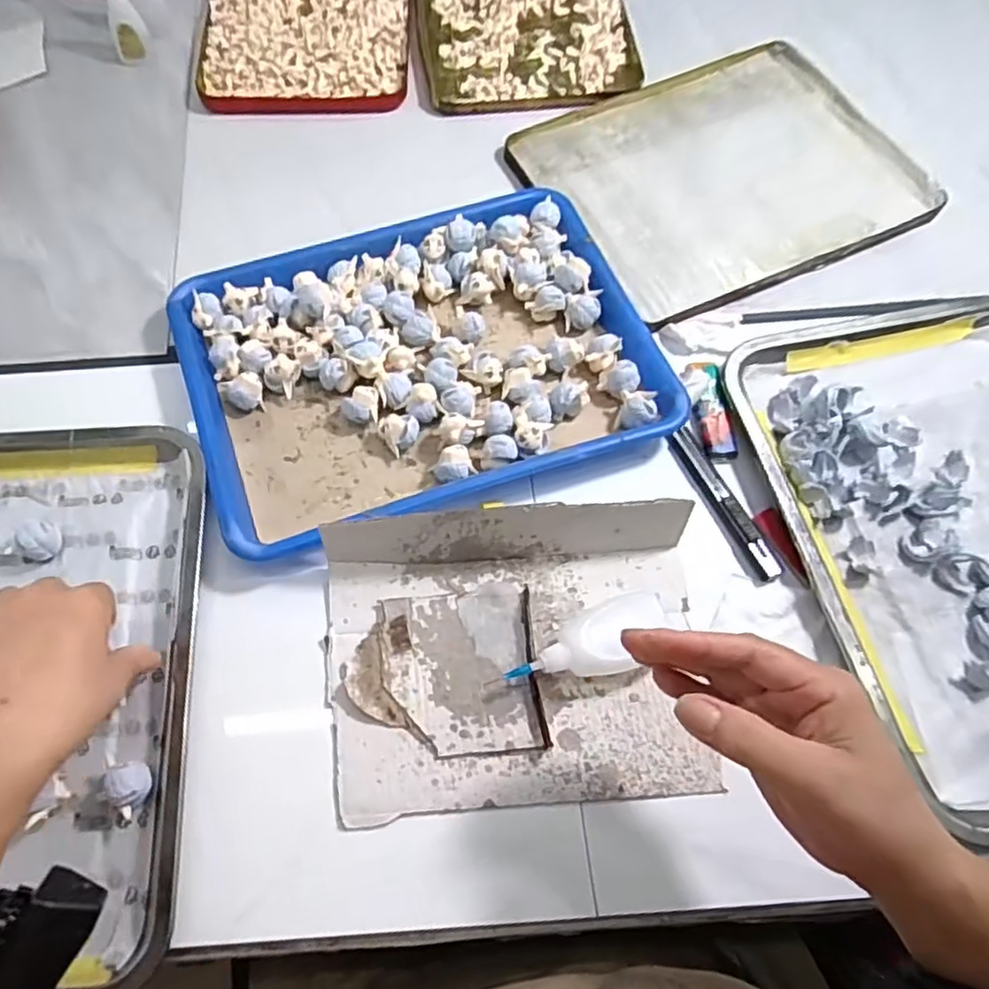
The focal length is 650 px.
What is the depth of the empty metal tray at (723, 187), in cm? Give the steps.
Opposite edges: (504, 145), (945, 203)
Real size ≈ 38.4 cm
Size in the image = √((945 − 504)² + (203 − 145)²) = 445 px
Depth = focal length × real size / size in the image = 650 × 38.4 / 445 = 56.1 cm
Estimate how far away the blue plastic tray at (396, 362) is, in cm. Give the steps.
Opposite edges: (198, 441), (639, 316)
Real size ≈ 34.2 cm
Size in the image = √((639 − 198)² + (441 − 316)²) = 458 px
Depth = focal length × real size / size in the image = 650 × 34.2 / 458 = 48.5 cm
